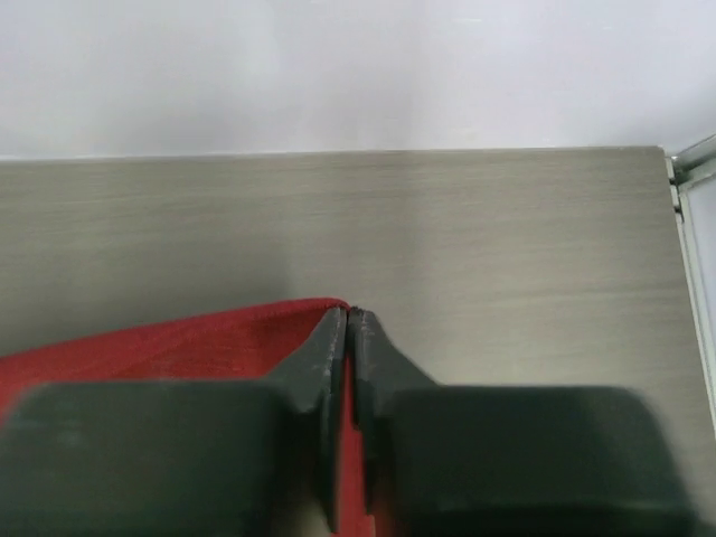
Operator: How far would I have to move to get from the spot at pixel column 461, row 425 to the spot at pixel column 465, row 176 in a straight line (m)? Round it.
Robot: Roughly 0.40 metres.
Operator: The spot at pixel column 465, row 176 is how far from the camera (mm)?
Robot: 413 millimetres or so.
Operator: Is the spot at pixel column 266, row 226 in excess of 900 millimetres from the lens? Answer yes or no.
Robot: no
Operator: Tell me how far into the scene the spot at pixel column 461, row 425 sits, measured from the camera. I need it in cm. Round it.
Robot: I'd estimate 3 centimetres.
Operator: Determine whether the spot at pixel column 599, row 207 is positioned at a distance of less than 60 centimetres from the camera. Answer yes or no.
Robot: yes
